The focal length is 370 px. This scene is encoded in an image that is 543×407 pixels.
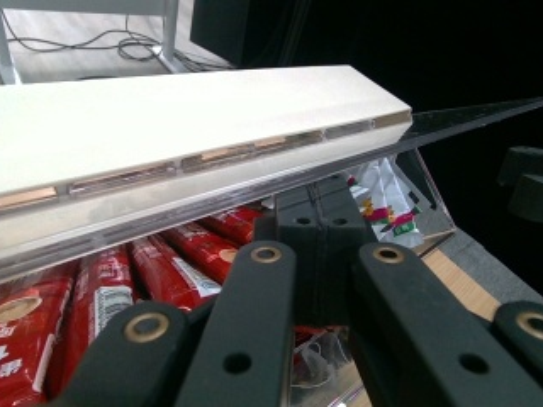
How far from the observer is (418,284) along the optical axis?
0.07 m

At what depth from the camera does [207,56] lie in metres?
2.18

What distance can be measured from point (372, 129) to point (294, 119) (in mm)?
64

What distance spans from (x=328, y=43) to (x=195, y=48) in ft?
3.44

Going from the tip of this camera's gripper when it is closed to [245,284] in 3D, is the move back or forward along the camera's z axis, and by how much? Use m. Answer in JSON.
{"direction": "back", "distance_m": 0.043}

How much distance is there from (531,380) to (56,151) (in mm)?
152

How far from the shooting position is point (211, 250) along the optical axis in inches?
6.26

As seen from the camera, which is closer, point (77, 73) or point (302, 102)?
point (302, 102)

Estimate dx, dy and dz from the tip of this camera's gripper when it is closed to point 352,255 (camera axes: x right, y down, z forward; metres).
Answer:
(0.007, 0.011, -0.022)

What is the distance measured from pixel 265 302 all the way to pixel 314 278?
0.03 meters

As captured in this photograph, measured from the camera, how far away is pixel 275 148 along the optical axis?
18.8 centimetres

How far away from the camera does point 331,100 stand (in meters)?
0.23

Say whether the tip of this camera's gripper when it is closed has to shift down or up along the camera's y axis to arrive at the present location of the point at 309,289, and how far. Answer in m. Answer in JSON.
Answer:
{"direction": "down", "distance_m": 0.019}

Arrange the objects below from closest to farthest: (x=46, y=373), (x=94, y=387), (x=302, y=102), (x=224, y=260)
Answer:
(x=94, y=387) → (x=46, y=373) → (x=224, y=260) → (x=302, y=102)

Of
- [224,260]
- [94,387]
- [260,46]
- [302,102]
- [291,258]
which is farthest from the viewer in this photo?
[260,46]

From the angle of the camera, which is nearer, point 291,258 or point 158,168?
point 291,258

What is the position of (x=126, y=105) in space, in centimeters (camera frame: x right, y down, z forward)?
(-6.6, -4.5, 17.0)

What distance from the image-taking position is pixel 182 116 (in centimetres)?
17.6

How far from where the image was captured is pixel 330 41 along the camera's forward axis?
1.46 metres

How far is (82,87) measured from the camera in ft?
0.56

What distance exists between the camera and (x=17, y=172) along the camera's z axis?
0.416 feet

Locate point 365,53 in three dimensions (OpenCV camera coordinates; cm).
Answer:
(35.3, -56.3, 136.7)

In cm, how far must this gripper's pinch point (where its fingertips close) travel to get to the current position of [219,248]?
6.3

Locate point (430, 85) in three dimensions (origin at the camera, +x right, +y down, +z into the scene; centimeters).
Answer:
(53.4, -39.7, 122.1)

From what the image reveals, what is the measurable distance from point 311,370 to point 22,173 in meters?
0.24

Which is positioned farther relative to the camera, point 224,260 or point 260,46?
point 260,46

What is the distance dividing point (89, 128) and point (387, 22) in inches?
53.04
